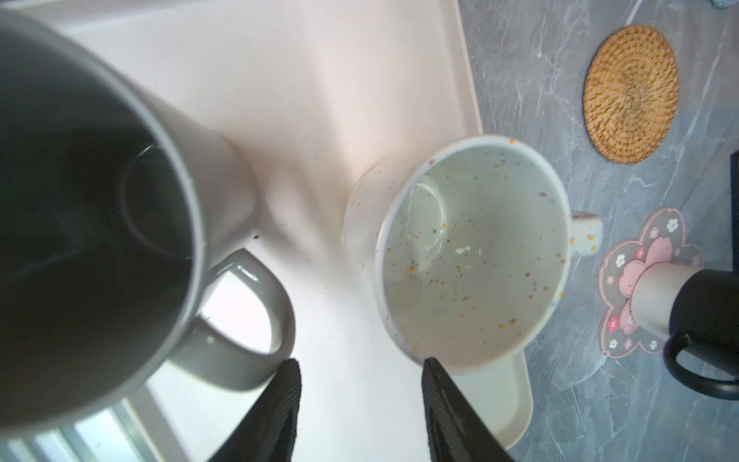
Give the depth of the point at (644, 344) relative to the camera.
28.3 centimetres.
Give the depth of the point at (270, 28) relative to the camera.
15.4 centimetres.
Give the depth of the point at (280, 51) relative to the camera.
15.7 centimetres.
